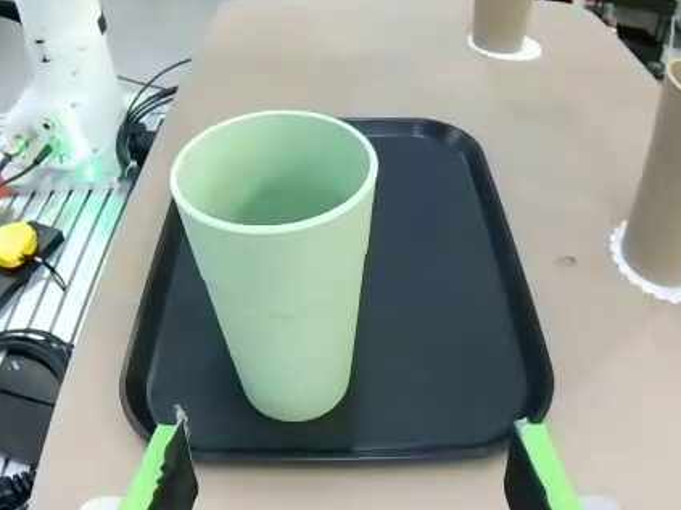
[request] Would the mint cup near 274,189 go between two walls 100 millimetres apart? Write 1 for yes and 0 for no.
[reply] 1
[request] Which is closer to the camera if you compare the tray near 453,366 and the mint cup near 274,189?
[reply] the mint cup
